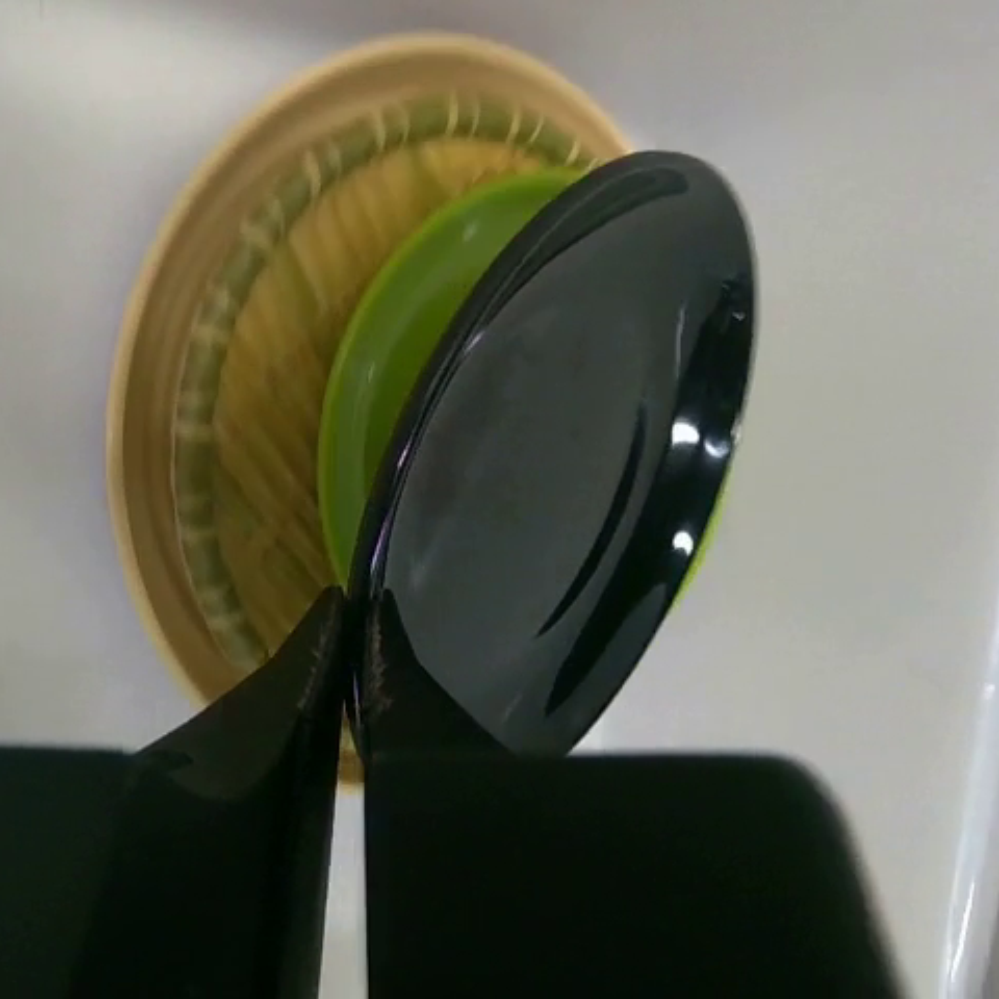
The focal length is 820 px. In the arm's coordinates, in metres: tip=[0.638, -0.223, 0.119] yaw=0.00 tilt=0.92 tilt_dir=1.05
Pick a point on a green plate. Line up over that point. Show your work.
Green plate: pixel (419, 290)
Where the gripper would land: (254, 559)
Offset right in the picture: about 0.038 m
Offset up in the picture: about 0.062 m
Picture right, in the arm's axes = (cos(yaw), sin(yaw)) = (cos(0.00), sin(0.00)) = (1.000, 0.000)
Picture up, in the arm's axes = (-sin(yaw), cos(yaw)) = (0.000, 1.000)
Move = offset right * picture right + offset up * picture up = 0.038 * (1.000, 0.000) + 0.062 * (0.000, 1.000) = (0.038, 0.062) m
Target = tip + move = (0.638, -0.223) + (0.038, 0.062) = (0.676, -0.161) m
Length of the move = sqrt(0.038^2 + 0.062^2) = 0.073 m
Already lined up (within 0.02 m)? 0.073 >= 0.02, so no
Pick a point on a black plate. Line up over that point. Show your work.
Black plate: pixel (548, 483)
Where the gripper would land: (254, 559)
Offset right in the picture: about 0.053 m
Offset up in the picture: about 0.018 m
Picture right, in the arm's axes = (cos(yaw), sin(yaw)) = (cos(0.00), sin(0.00)) = (1.000, 0.000)
Picture up, in the arm's axes = (-sin(yaw), cos(yaw)) = (0.000, 1.000)
Move = offset right * picture right + offset up * picture up = 0.053 * (1.000, 0.000) + 0.018 * (0.000, 1.000) = (0.053, 0.018) m
Target = tip + move = (0.638, -0.223) + (0.053, 0.018) = (0.691, -0.205) m
Length of the move = sqrt(0.053^2 + 0.018^2) = 0.056 m
Already lined up (within 0.02 m)? 0.056 >= 0.02, so no
